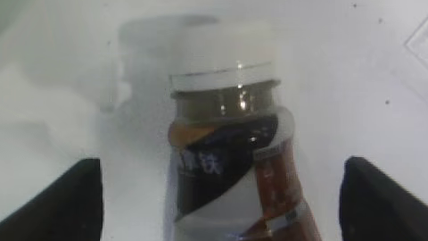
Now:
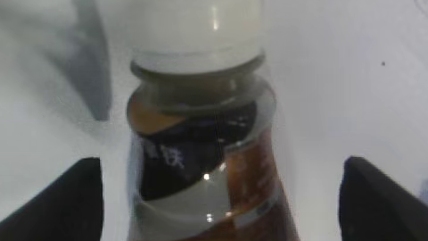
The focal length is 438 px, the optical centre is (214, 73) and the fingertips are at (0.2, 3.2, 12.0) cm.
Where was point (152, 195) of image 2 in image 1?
[193, 206]
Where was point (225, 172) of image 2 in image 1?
[255, 176]
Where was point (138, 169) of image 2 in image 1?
[177, 189]
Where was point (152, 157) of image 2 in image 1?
[192, 168]
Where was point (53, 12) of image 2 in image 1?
[104, 65]
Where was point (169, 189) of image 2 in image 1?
[208, 197]
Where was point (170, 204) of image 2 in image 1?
[210, 211]
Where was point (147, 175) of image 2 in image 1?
[188, 187]
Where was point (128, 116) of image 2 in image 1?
[170, 137]
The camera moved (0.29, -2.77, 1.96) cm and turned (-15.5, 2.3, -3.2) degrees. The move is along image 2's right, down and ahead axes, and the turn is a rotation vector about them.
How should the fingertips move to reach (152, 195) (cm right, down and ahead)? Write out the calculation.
Match in image 1: (193, 206)
Lens distortion: small
Corrected for the turn = (193, 206) rotated by (15.5, -2.3, 3.2) degrees = (173, 82)
Parallax in y = 82 − 195 = -113 px
Pixels from centre = 82 − 73 = 9 px
Depth = (focal length × move down − pixels from centre × move ahead) / parallax = (438 × (-2.77) − 9 × 1.96) / (-113) = (-1213.26 − 17.64) / (-113) = -1230.9 / (-113) = 10.9 cm
Right of the camera = (x − centre x) × depth / focal length = (152 − 214) × 10.9 / 438 = -1.5 cm
Down from the camera = (y − centre y) × depth / focal length = (195 − 73) × 10.9 / 438 = 3.0 cm
Offset = (right, down, depth) − fingertips = (-1.5, 3.0, 10.9) − (0.2, 3.2, 12.0) = (-1.7, -0.2, -1.1) cm
Is that point where the fingertips would close? yes
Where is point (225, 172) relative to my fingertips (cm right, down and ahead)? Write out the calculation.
Match in image 1: (255, 176)
Lens distortion: small
Corrected for the turn = (255, 176) rotated by (15.5, -2.3, 3.2) degrees = (234, 57)
Parallax in y = 57 − 172 = -115 px
Pixels from centre = 57 − 73 = -16 px
Depth = (focal length × move down − pixels from centre × move ahead) / parallax = (438 × (-2.77) − (-16) × 1.96) / (-115) = (-1213.26 − (-31.36)) / (-115) = -1181.9 / (-115) = 10.3 cm
Right of the camera = (x − centre x) × depth / focal length = (225 − 214) × 10.3 / 438 = 0.3 cm
Down from the camera = (y − centre y) × depth / focal length = (172 − 73) × 10.3 / 438 = 2.3 cm
Offset = (right, down, depth) − fingertips = (0.3, 2.3, 10.3) − (0.2, 3.2, 12.0) = (0.1, -0.9, -1.7) cm
Is that point where the fingertips would close? maybe
